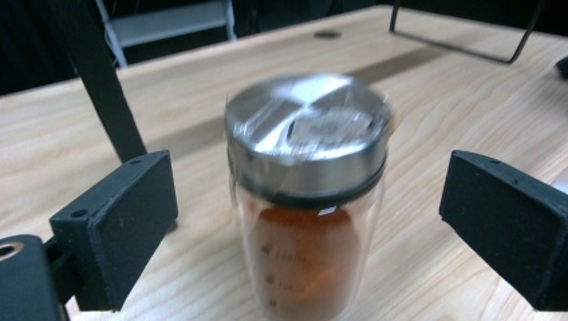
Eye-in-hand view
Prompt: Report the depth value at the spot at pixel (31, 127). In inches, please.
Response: It's roughly 16.0 inches from the lens.

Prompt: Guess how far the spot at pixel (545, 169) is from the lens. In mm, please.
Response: I'd estimate 285 millimeters.

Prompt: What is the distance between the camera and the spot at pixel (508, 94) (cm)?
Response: I'd say 41.1 centimeters.

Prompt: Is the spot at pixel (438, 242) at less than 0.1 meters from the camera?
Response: nope

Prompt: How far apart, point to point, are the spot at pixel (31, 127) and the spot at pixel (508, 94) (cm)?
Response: Close to 67.7 centimeters.

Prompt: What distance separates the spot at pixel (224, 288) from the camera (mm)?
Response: Close to 206 millimeters.

